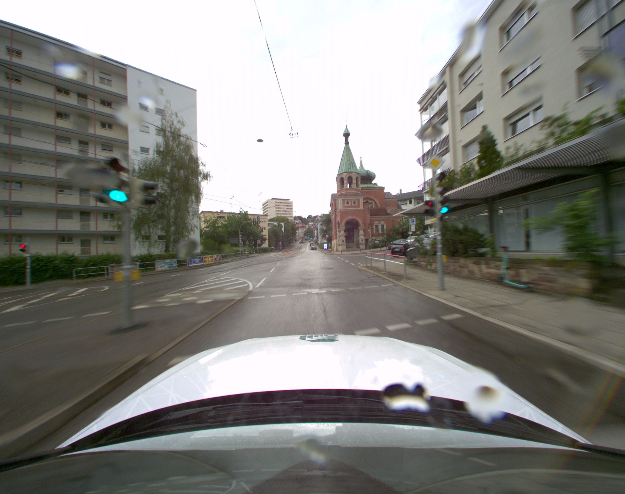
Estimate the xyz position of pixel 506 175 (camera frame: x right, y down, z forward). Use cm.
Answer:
(674, -244, 814)

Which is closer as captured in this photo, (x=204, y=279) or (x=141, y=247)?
(x=204, y=279)

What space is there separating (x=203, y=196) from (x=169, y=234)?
7.27 metres

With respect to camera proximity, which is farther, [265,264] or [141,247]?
[141,247]

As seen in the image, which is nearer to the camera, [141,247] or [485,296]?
[485,296]

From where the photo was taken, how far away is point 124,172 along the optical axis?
4.61m

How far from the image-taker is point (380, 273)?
11.6 meters

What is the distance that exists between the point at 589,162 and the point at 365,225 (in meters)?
40.1

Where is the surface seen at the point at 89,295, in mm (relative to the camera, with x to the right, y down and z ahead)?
(-8856, 1889, 9573)

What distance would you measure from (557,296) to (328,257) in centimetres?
2162

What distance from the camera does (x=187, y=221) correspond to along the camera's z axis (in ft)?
88.2

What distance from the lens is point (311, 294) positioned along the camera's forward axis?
7434 mm

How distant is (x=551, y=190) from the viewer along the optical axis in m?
9.11

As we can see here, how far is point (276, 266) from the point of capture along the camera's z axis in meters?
18.7

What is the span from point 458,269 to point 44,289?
879 inches

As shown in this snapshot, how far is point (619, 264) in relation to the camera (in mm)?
6995

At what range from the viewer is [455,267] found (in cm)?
1015

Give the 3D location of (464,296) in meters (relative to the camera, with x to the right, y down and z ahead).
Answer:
(4.05, 1.28, 6.26)

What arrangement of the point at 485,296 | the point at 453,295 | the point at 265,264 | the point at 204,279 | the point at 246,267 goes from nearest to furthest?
the point at 485,296
the point at 453,295
the point at 204,279
the point at 246,267
the point at 265,264

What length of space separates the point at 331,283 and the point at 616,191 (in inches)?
372

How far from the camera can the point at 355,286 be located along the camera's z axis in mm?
8538

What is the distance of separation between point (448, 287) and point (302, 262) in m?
14.2

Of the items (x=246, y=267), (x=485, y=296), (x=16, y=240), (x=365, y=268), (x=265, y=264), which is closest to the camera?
(x=485, y=296)
